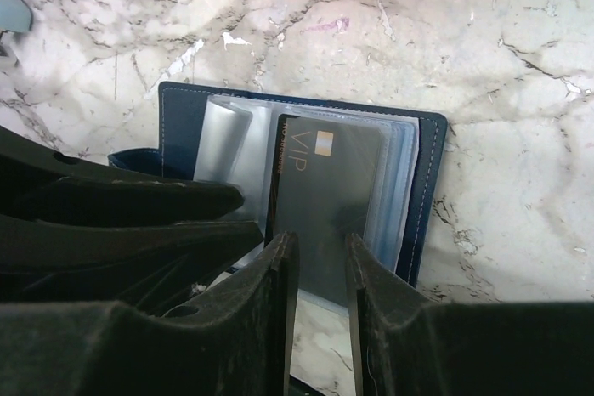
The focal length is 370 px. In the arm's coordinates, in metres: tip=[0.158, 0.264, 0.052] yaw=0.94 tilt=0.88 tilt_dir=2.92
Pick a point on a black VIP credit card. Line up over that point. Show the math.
Black VIP credit card: pixel (327, 149)
Spot straight below the gripper: (352, 227)
Error right in the picture ~ -0.013 m
Error up in the picture ~ 0.038 m
Picture right, in the arm's axes = (cos(yaw), sin(yaw)) = (cos(0.94), sin(0.94)) = (0.590, 0.808)
Picture up, in the arm's axes = (-sin(yaw), cos(yaw)) = (-0.808, 0.590)
Move = error right * picture right + error up * picture up = -0.013 * (0.590, 0.808) + 0.038 * (-0.808, 0.590) = (-0.038, 0.012) m
New position = tip + move = (0.158, 0.264) + (-0.038, 0.012) = (0.120, 0.276) m
Length of the move = sqrt((-0.038)**2 + 0.012**2) = 0.040 m
Already lined up (within 0.02 m)? 0.040 >= 0.02, so no
